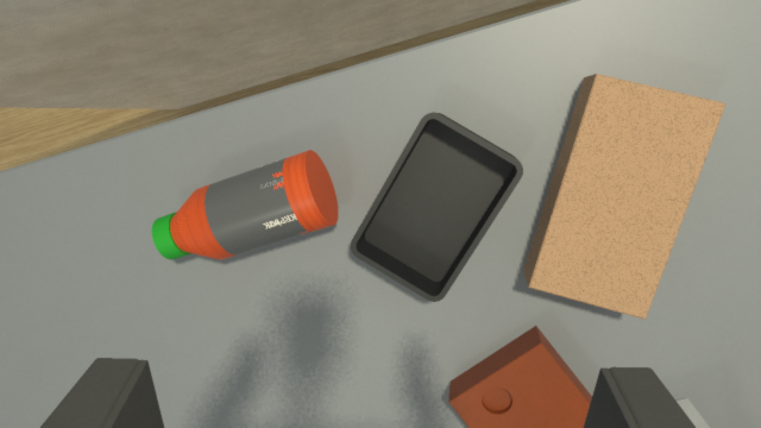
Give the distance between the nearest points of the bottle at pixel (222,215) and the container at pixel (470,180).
~0.6 in
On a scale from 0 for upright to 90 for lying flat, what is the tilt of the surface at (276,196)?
~80°
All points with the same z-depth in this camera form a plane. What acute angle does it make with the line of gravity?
~76°
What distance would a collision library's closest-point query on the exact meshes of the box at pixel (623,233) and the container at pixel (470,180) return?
~0.9 in
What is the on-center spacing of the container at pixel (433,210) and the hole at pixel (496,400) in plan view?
~5.1 in
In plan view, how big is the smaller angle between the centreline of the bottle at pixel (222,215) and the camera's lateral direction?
~19°
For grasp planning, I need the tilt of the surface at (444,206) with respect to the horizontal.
~0°
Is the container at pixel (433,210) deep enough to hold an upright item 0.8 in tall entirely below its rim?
yes
